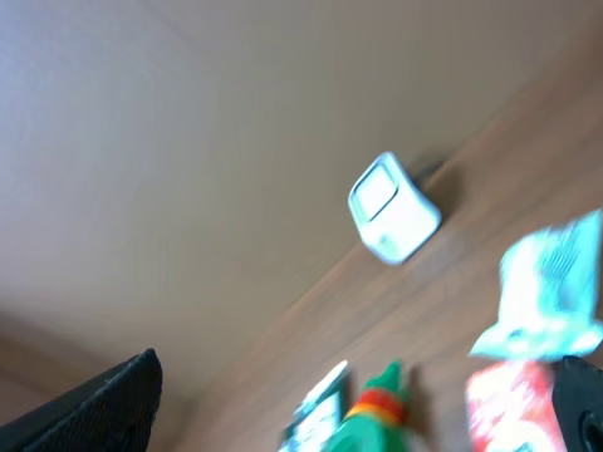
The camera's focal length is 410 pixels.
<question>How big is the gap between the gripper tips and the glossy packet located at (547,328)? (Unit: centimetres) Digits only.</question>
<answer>17.7</answer>
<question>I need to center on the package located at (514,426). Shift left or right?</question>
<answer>right</answer>
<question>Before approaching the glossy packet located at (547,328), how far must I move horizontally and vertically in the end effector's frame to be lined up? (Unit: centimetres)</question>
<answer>10.8 right, 8.0 down</answer>
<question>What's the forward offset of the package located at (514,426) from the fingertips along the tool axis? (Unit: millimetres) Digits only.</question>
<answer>91</answer>
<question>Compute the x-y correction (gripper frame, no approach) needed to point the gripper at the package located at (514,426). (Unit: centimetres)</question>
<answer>8.9 right, 12.9 down</answer>
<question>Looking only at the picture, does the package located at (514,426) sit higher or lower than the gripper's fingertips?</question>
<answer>lower</answer>
